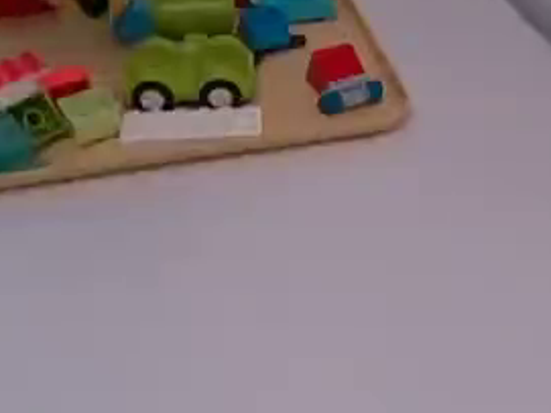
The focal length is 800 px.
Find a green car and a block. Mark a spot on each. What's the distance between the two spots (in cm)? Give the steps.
Green car: pixel (202, 70), depth ≈ 57.3 cm
Block: pixel (94, 110), depth ≈ 53.9 cm
Offset across the image ≈ 7.4 cm
Depth offset = 57.3 − 53.9 = 3.4 cm
Total distance = √(offset across the image² + depth offset²) = √(7.4² + 3.4²) = 8.1 cm
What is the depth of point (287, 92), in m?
0.598
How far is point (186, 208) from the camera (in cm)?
50.1
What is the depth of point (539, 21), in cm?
72.8
